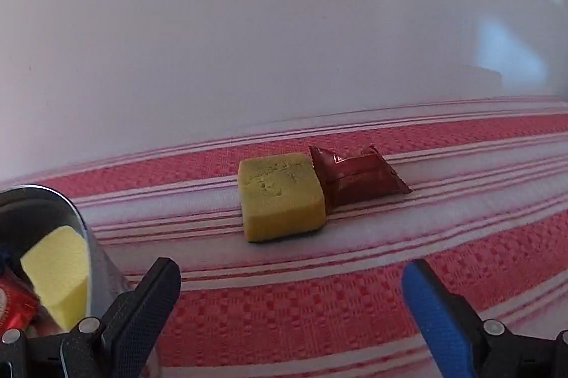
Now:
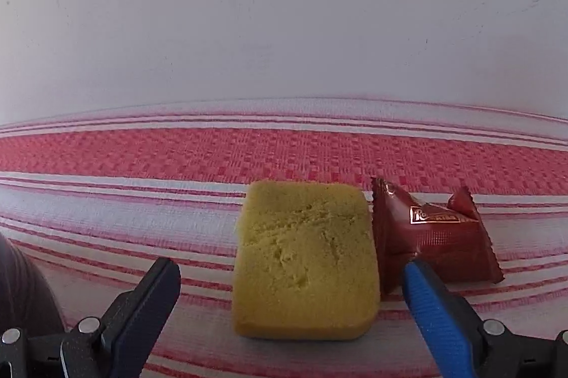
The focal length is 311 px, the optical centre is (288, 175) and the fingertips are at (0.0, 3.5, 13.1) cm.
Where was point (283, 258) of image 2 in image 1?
[267, 186]
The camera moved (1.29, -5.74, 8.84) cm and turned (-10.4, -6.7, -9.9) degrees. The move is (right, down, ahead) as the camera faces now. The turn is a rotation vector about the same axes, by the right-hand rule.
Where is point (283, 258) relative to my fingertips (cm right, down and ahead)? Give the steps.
Same point in image 1: (267, 186)
Lens distortion: small
With the camera's turn undone = (267, 186) rotated by (10.4, 6.7, 9.9) degrees = (307, 129)
Disparity in y = 129 − 258 = -129 px
Pixels from centre = 129 − 175 = -46 px
Depth = (focal length × move down − pixels from centre × move ahead) / disparity = (311 × (-5.74) − (-46) × 8.84) / (-129) = (-1785.14 − (-406.64)) / (-129) = -1378.5 / (-129) = 10.7 cm
Right of the camera = (x − centre x) × depth / focal length = (283 − 288) × 10.7 / 311 = -0.2 cm
Down from the camera = (y − centre y) × depth / focal length = (258 − 175) × 10.7 / 311 = 2.9 cm
Offset = (right, down, depth) − fingertips = (-0.2, 2.9, 10.7) − (0.0, 3.5, 13.1) = (-0.2, -0.6, -2.4) cm
Between the fingers? maybe
